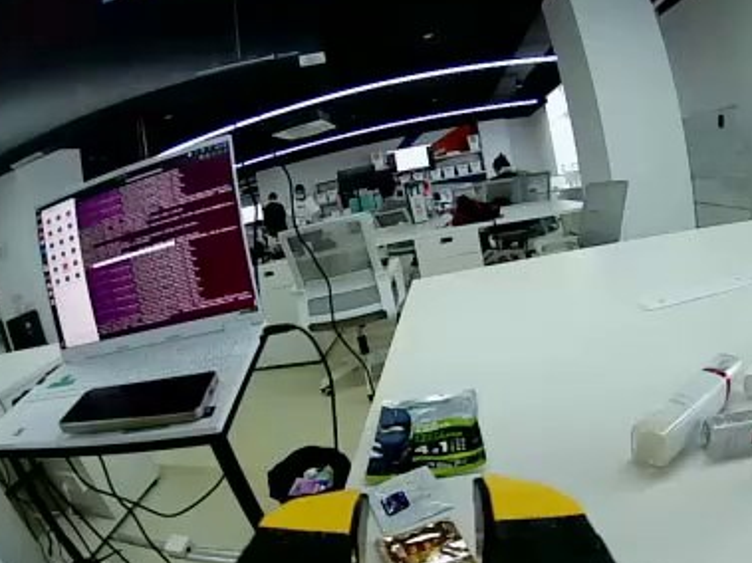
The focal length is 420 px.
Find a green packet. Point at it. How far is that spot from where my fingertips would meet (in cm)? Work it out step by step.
Where the fingertips would meet: pixel (413, 451), depth: about 12.4 cm
Green packet: pixel (429, 433), depth: about 43.6 cm
Forward = object depth - fingertip depth = 43.6 - 12.4 = 31.2 cm
Right of the fingertips: about 1.1 cm
Down from the fingertips: about 10.4 cm
Total distance = sqrt(forward^2 + right^2 + down^2) = sqrt(31.2^2 + 1.1^2 + 10.4^2) = 32.9 cm
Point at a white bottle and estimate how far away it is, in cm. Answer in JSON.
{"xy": [659, 437], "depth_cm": 28.7}
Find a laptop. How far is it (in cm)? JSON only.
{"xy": [143, 250], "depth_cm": 46.4}
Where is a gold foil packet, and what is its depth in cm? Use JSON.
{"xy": [425, 556], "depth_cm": 26.8}
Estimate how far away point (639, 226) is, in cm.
287.9
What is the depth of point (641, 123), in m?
2.710
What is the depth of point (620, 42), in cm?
259.9
